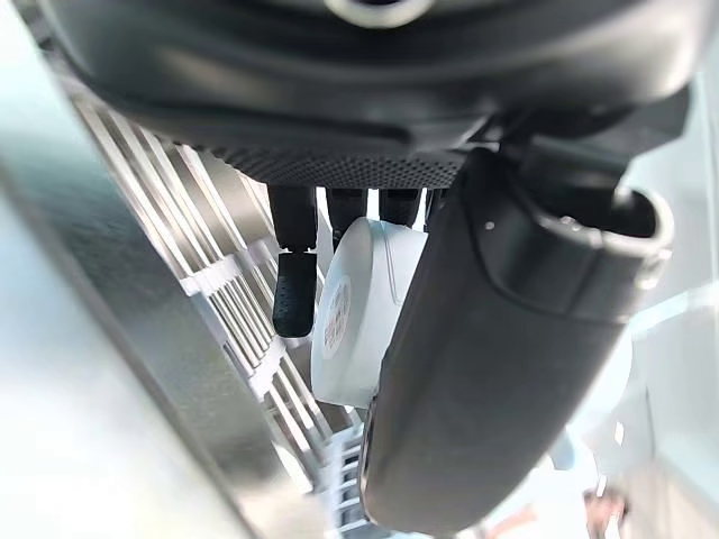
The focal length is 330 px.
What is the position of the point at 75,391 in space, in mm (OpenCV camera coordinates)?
(-89, 31, 98)

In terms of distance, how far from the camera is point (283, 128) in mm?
49

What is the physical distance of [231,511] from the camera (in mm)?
145

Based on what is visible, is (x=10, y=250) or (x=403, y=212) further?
(x=403, y=212)

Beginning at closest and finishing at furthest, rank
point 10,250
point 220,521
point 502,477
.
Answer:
1. point 502,477
2. point 10,250
3. point 220,521

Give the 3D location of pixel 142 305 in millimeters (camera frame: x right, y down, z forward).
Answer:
(-79, 7, 114)

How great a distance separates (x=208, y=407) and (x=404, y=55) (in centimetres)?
13.8

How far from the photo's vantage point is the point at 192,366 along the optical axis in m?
0.13

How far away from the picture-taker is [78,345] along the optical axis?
0.330 ft

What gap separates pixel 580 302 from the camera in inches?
1.72

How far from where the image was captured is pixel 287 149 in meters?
0.06

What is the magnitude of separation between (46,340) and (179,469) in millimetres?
67

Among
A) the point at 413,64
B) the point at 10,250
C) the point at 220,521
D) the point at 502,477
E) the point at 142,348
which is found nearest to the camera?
the point at 413,64

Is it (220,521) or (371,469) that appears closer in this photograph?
(371,469)

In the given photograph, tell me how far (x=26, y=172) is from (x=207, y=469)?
0.389 feet

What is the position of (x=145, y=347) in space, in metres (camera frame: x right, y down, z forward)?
(-0.079, 0.021, 0.115)

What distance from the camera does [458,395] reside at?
0.174 ft

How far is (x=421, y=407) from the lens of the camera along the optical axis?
57mm

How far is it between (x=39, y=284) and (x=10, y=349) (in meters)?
0.02

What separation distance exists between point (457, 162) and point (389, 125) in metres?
0.03

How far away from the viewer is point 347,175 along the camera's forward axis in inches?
3.28

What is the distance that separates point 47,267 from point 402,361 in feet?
0.35
